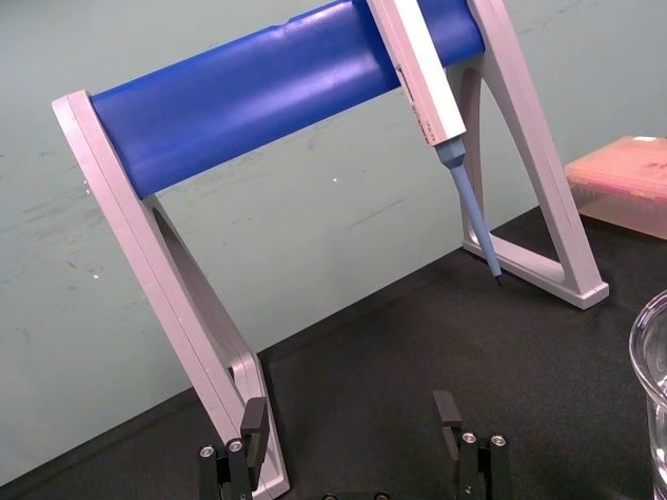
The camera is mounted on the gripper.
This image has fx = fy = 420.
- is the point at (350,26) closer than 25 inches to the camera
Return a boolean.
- True
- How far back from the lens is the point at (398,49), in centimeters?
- The point at (398,49) sits about 24.2 centimeters away.
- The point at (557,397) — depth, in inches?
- I'd estimate 10.1 inches.
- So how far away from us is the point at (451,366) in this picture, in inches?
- Roughly 12.2 inches from the viewpoint.
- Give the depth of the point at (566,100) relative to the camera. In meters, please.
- Roughly 0.729 meters.
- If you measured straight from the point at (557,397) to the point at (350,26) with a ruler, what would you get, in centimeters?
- Looks like 26.7 centimeters.
